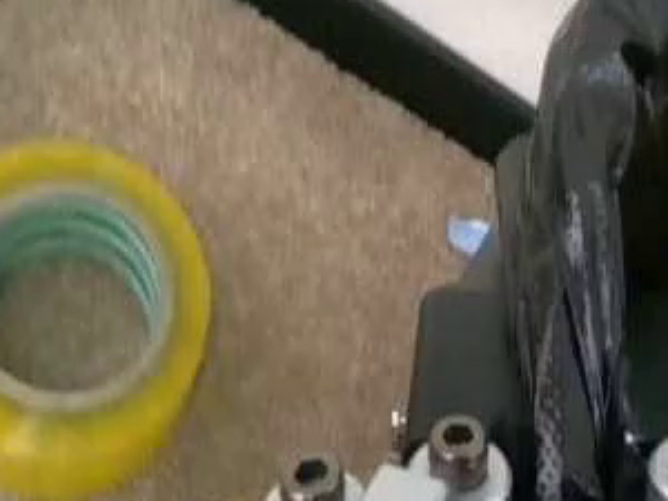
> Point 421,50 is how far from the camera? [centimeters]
47.1 cm.
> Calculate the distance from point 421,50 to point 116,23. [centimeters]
18.2 cm.
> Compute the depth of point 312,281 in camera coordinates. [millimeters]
429 mm.
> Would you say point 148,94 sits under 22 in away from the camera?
Yes.
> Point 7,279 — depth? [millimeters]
366 mm.
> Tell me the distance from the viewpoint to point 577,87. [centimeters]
11.0 cm.
